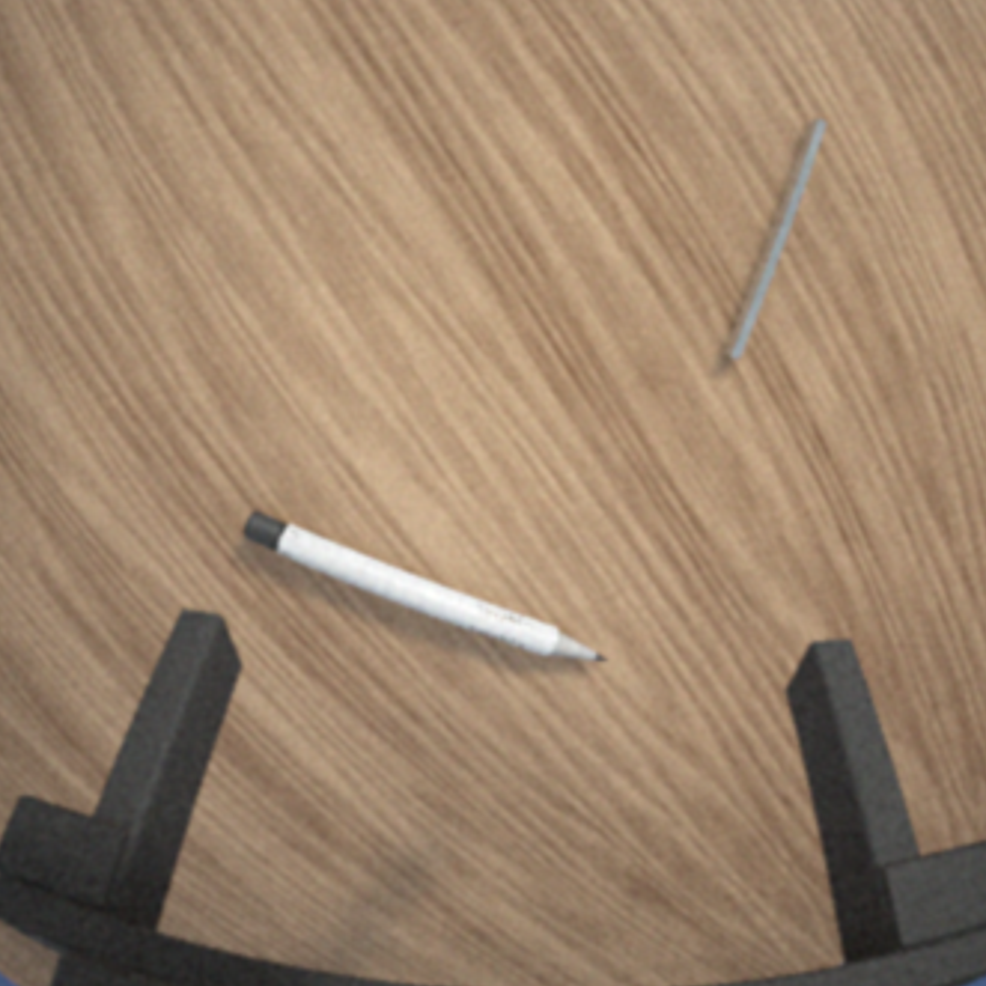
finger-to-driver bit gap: 11.3 cm
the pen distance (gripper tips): 7.4 cm
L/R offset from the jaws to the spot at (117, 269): left by 10.6 cm
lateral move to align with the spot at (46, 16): left by 13.2 cm
